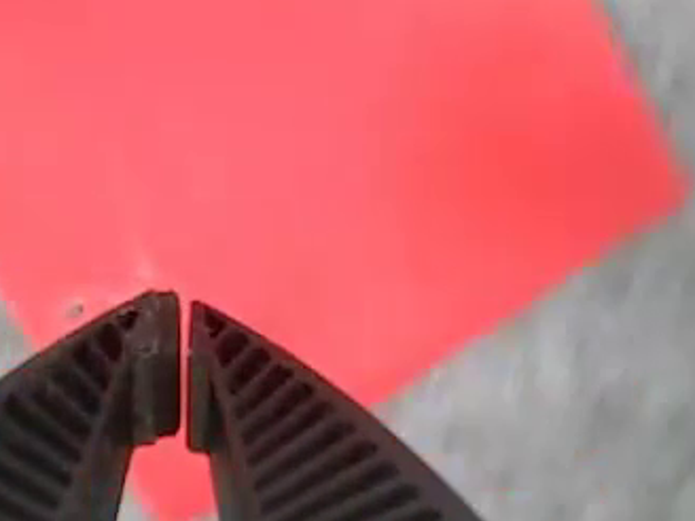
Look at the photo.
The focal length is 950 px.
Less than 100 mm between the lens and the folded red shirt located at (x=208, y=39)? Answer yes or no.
No
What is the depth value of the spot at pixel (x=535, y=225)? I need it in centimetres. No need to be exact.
About 24 cm.
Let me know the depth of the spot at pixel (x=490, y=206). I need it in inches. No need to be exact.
I'd estimate 10 in.
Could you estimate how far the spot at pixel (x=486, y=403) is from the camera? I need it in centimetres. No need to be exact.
I'd say 26 cm.
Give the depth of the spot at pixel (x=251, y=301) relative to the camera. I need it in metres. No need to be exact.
Depth: 0.24 m.
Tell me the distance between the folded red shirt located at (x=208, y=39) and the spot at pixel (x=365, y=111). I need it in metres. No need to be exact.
Straight line: 0.04 m.
